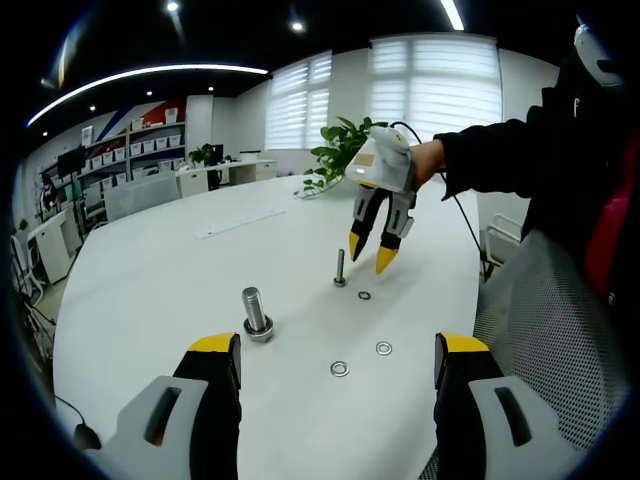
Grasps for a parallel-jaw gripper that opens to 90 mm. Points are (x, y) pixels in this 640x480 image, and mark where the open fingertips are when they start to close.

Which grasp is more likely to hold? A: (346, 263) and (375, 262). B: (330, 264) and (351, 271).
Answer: B

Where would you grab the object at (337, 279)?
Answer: [[327, 269], [352, 267]]

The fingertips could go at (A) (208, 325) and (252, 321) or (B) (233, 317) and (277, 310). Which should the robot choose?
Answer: B

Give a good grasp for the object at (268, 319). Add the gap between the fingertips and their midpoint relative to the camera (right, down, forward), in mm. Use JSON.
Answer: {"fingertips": [[242, 326], [268, 301]], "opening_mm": 47, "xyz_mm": [-86, 75, 213]}

